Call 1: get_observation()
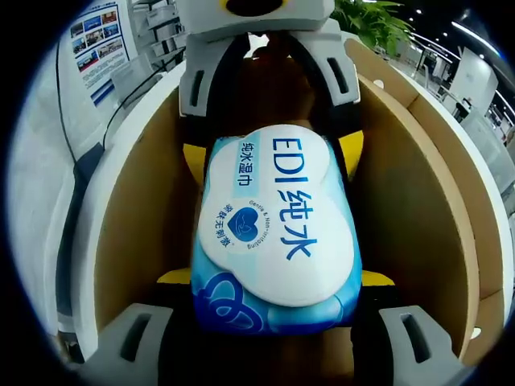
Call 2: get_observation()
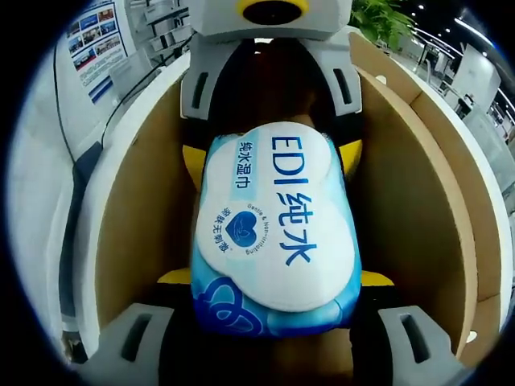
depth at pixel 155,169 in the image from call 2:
9.2 cm
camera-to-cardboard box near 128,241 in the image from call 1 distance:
6.2 cm
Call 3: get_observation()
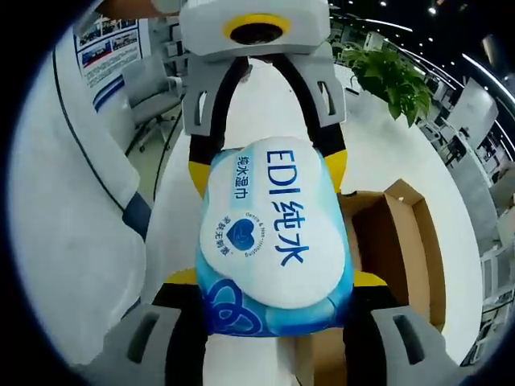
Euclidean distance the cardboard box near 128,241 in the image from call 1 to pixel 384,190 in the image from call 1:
15.3 cm
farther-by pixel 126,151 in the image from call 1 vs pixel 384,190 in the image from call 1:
11.3 cm
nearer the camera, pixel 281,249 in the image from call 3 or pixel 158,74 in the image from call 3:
pixel 281,249 in the image from call 3
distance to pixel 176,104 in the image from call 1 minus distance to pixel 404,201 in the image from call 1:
3.6 cm
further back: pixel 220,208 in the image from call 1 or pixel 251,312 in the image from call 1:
pixel 220,208 in the image from call 1
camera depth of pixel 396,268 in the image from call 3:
18.0 cm
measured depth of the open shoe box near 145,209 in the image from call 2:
8.0 cm
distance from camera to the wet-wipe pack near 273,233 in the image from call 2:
7.5 cm
